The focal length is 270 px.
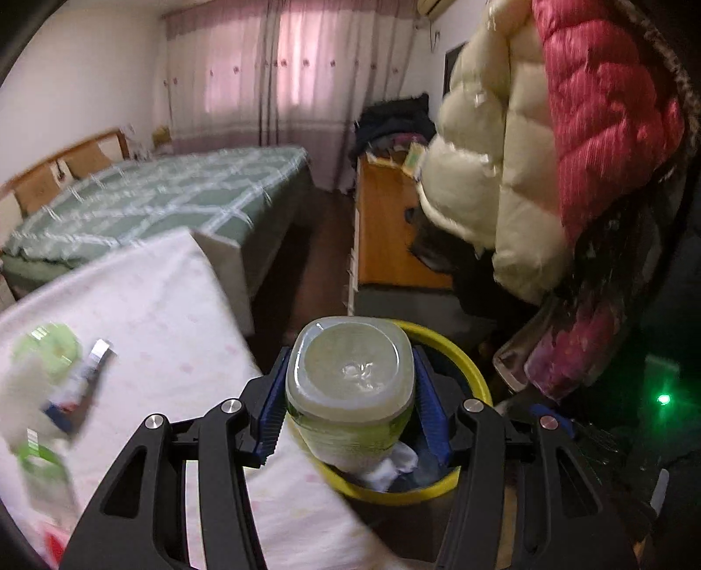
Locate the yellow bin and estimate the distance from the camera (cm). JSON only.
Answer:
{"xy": [475, 377], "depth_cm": 29.5}

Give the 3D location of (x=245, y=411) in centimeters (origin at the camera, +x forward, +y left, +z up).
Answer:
(7.4, 3.2, -3.9)

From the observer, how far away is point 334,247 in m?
2.00

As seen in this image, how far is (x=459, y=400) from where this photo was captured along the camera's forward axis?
3.17 inches

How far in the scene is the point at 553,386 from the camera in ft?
0.83

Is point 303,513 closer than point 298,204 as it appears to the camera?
Yes

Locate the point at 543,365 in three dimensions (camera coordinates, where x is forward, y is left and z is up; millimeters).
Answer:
(271, -253, -98)

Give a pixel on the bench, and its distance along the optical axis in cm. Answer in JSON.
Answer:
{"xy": [175, 307], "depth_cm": 28.0}

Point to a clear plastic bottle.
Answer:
(349, 390)

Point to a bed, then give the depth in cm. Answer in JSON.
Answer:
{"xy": [175, 193], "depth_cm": 111.8}

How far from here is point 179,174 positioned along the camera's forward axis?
1414 mm

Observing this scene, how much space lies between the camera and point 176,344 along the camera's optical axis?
24.1cm

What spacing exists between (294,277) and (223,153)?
50.34 inches

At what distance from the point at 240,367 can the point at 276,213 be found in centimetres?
121.0

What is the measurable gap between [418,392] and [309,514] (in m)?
0.14

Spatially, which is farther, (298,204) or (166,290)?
(298,204)

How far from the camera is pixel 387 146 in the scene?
178.7cm

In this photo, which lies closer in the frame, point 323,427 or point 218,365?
point 323,427

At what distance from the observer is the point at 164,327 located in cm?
25.5

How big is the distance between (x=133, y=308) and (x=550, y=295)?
555 millimetres

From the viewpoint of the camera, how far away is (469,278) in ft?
1.43
